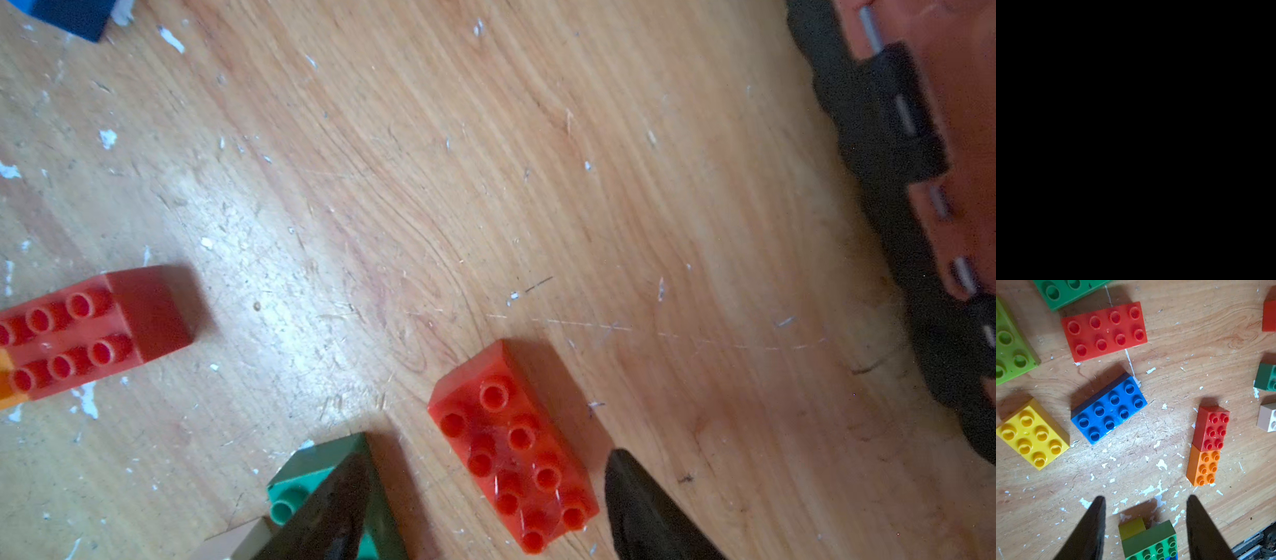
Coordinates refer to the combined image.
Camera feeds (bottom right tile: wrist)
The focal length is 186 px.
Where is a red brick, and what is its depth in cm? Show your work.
Location: (1104, 330)
Endpoints: (1067, 341), (1144, 323)
Apparent span = √((1144 - 1067)² + (341 - 323)²) = 79 px
True span ≈ 6.3 cm
Depth = focal length × true span / apparent span = 186 × 6.3 / 79 = 14.8 cm
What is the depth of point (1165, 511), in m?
0.261
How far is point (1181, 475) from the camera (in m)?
0.252
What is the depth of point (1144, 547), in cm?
21.2
